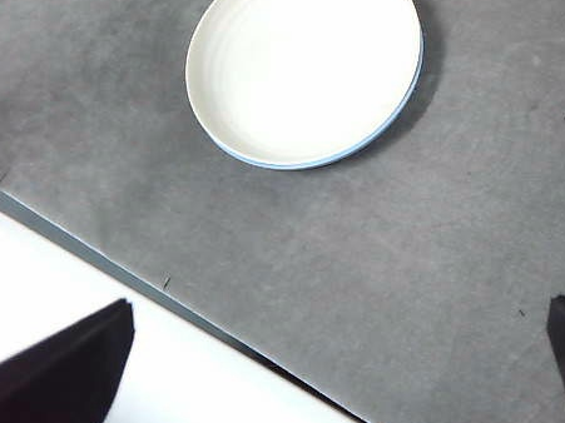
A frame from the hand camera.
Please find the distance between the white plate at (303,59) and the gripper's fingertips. Roughly 39.3 centimeters.
